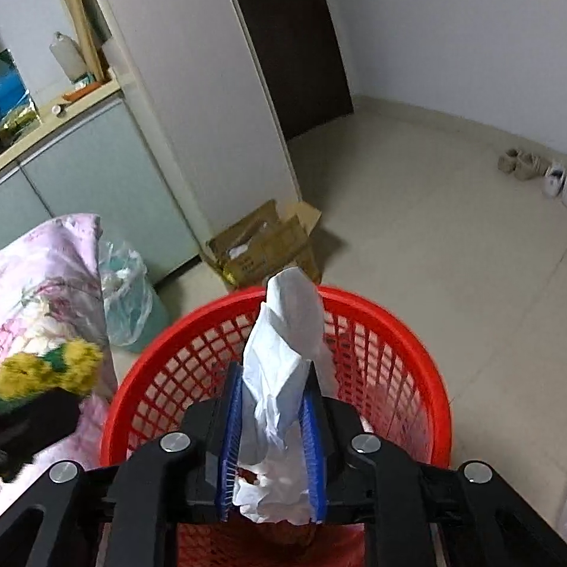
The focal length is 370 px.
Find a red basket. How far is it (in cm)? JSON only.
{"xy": [387, 377], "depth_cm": 22.6}
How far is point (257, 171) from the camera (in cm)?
103.1
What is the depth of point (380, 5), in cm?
141.4
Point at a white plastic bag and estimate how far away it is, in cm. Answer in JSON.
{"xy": [266, 497], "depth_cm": 10.1}
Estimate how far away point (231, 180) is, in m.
1.002
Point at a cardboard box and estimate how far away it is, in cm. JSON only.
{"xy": [266, 243], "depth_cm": 98.8}
